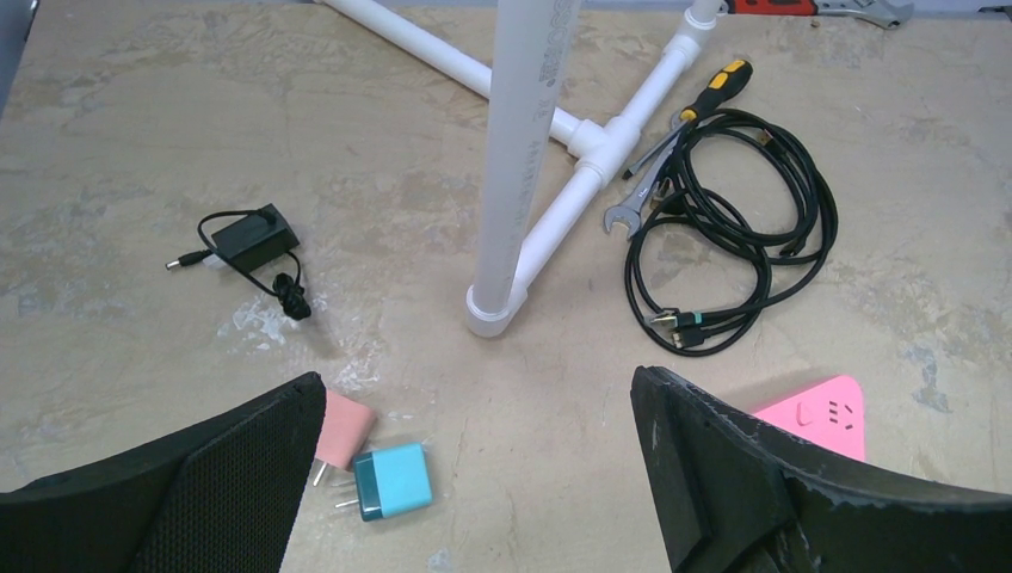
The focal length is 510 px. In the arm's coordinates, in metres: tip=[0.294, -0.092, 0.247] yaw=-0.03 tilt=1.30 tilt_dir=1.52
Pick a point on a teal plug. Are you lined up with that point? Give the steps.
Teal plug: pixel (392, 472)
Going straight down, the gripper lands at: (464, 473)
Gap right in the picture ~ -0.047 m
Gap up in the picture ~ -0.003 m
Picture right, in the arm's axes = (cos(yaw), sin(yaw)) = (cos(-0.03), sin(-0.03)) = (1.000, -0.030)
Picture up, in the arm's axes = (-sin(yaw), cos(yaw)) = (0.030, 1.000)
Move = gap right * picture right + gap up * picture up = -0.047 * (1.000, -0.030) + (-0.003) * (0.030, 1.000) = (-0.047, -0.002) m
Target = tip + move = (0.294, -0.092) + (-0.047, -0.002) = (0.247, -0.094) m
Length of the move = sqrt((-0.047)**2 + (-0.002)**2) = 0.047 m
Lined up (within 0.02 m)? 0.047 >= 0.02, so no
